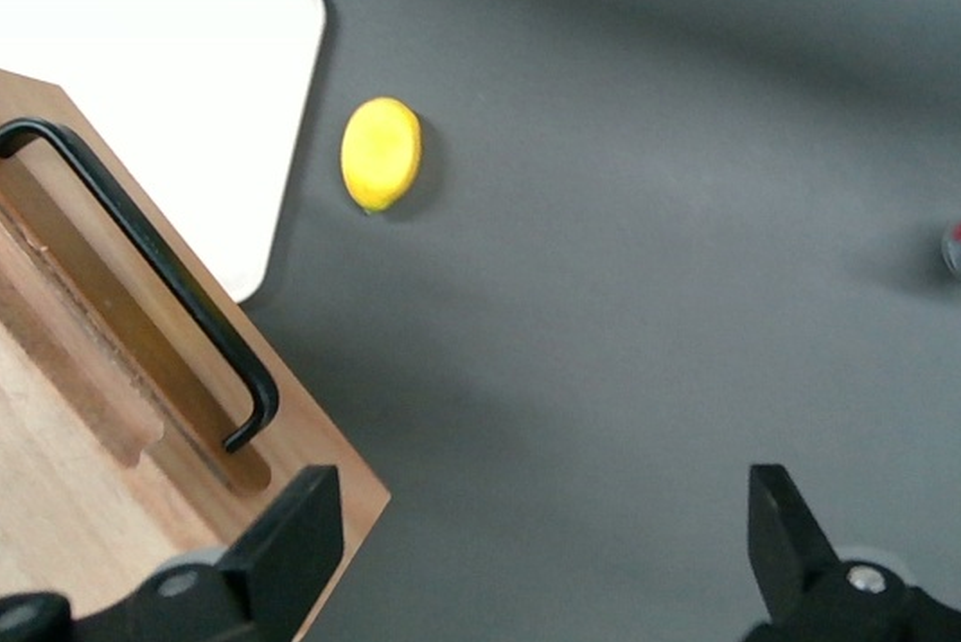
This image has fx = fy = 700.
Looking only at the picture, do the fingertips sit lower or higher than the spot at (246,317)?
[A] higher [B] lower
B
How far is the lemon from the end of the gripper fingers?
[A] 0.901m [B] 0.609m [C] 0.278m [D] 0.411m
D
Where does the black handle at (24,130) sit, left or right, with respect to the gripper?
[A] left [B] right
A
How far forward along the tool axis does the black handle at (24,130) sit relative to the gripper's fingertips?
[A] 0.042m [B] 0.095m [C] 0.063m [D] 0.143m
D
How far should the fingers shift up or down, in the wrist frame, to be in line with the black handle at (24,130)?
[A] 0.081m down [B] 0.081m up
B
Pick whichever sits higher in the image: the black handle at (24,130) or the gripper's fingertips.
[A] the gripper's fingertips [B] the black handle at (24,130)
B
